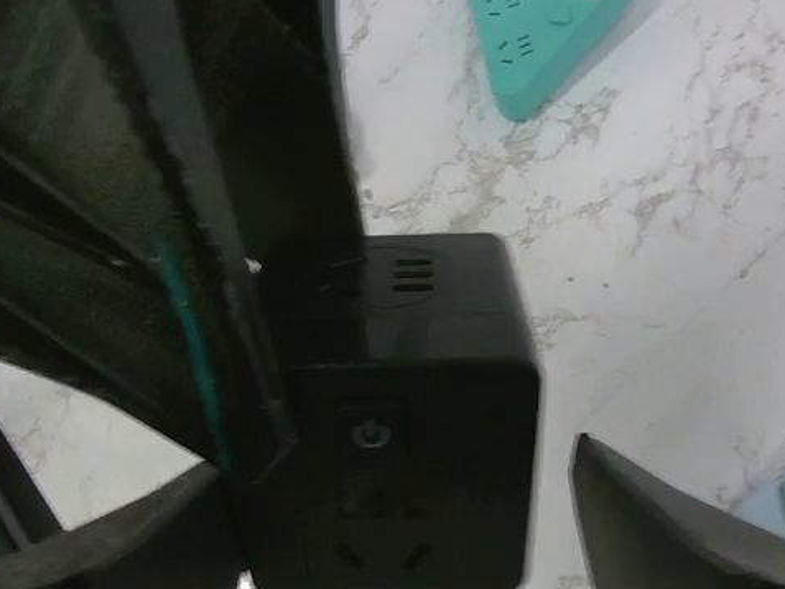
In a horizontally flipped copy of this photo, which side would the teal triangular power strip be on compared with the black cube socket, left or right? left
If the black cube socket were nudged slightly leftward in the image, would it get farther sideways from the teal triangular power strip? yes
Judging sizes from this photo as if everything were the same distance away, would you underestimate or overestimate the size of the teal triangular power strip relative to the black cube socket? underestimate
If the items were listed from top to bottom as they appear in the image, would the teal triangular power strip come before the black cube socket? yes
